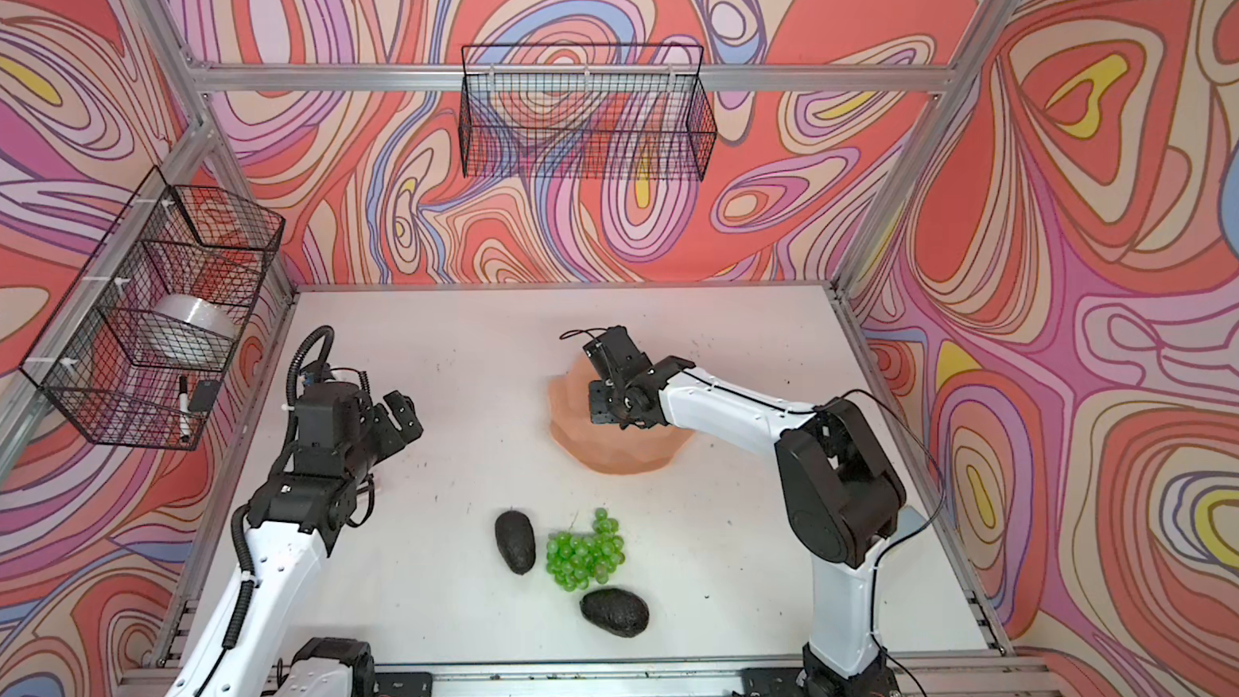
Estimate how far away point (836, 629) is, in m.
0.619
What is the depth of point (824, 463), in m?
0.523
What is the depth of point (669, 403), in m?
0.683
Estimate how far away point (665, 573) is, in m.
0.865
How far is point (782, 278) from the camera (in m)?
1.290
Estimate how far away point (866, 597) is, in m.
0.581
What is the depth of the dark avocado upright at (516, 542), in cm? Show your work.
Endpoints: (508, 508), (525, 576)
Physical span ≈ 9.6 cm
Span in the image = √((525 - 508)² + (576 - 508)²) = 70 px
Focal length ≈ 580 px
Distance = focal length · physical span / span in the image = 580 · 9.6 / 70 = 79.5 cm
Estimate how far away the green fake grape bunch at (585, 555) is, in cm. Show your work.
Endpoints: (551, 574), (619, 536)
Physical span ≈ 11.4 cm
Span in the image = √((619 - 551)² + (574 - 536)²) = 78 px
Distance = focal length · physical span / span in the image = 580 · 11.4 / 78 = 84.8 cm
